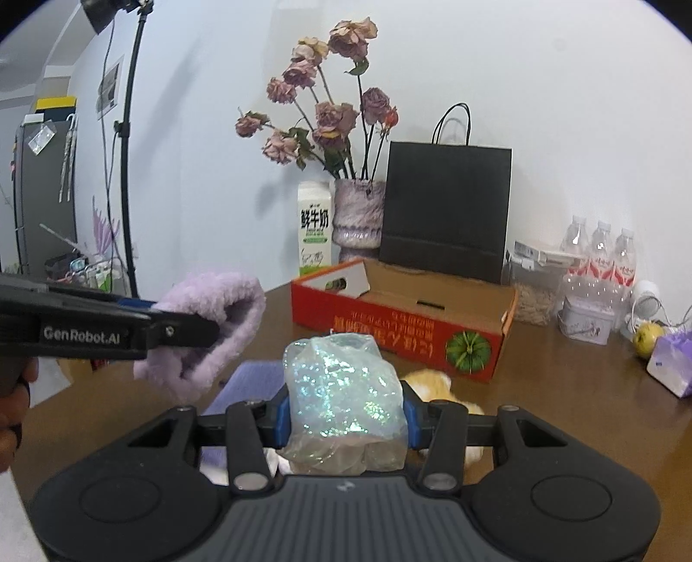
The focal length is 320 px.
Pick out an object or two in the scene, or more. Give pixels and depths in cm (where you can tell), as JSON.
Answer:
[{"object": "purple knitted pouch", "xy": [255, 381], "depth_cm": 30.7}, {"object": "small tin", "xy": [586, 320], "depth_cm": 46.7}, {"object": "light stand", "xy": [125, 173], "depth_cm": 62.9}, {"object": "orange-and-white plush toy", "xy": [430, 383], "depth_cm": 27.2}, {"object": "green apple", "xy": [647, 340]}, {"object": "crumpled iridescent plastic bag", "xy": [346, 389], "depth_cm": 11.1}]

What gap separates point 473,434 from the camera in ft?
0.284

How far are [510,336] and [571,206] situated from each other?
329mm

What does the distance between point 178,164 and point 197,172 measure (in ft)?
0.472

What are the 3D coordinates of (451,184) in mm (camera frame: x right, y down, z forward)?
(194, -238, 543)

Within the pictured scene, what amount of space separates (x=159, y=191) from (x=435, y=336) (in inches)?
50.64

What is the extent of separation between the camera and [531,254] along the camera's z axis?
509 millimetres

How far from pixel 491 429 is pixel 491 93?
72.0cm

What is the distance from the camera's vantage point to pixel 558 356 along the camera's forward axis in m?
0.427

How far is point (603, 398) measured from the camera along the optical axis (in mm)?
315

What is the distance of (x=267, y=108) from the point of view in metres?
0.782

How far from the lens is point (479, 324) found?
21.16 inches

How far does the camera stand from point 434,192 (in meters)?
0.565

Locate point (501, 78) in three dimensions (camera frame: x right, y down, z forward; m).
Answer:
(0.331, -0.504, 0.497)

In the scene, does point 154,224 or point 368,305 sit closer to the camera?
point 368,305

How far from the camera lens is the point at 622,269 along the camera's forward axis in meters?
0.466

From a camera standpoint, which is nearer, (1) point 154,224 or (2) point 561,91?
(2) point 561,91

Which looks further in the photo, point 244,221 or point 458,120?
point 244,221
